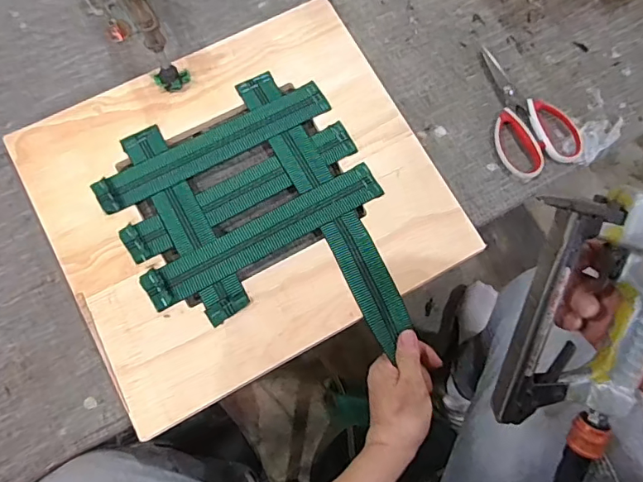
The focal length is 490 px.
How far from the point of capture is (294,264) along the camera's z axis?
0.551 m

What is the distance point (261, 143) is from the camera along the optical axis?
60.7 centimetres

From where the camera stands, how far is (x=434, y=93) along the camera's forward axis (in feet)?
2.051

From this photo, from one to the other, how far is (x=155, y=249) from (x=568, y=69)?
1.841ft

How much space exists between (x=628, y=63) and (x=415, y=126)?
29.7cm

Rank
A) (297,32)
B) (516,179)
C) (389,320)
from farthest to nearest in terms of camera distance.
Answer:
(297,32), (516,179), (389,320)

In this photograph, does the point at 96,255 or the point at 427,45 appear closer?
the point at 96,255

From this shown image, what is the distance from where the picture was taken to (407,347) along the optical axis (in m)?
0.519

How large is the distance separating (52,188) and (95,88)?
0.140 m

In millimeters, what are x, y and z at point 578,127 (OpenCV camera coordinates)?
(322, -142, 598)

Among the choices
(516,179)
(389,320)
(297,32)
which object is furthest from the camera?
(297,32)

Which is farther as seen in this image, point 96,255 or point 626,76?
point 626,76

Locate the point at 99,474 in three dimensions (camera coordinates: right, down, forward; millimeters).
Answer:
(-218, 231, 488)

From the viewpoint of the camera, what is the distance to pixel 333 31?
2.115 ft

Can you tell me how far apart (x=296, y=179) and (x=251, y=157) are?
6.4 cm

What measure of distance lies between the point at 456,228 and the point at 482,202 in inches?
2.35

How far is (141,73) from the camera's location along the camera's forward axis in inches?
25.42

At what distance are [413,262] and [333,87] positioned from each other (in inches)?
9.66

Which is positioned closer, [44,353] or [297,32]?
[44,353]

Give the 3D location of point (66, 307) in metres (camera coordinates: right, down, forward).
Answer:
(-0.278, 0.073, 0.551)

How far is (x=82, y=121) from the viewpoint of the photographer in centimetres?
61.6

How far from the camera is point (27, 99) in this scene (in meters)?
0.643

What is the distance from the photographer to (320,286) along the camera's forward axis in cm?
53.8
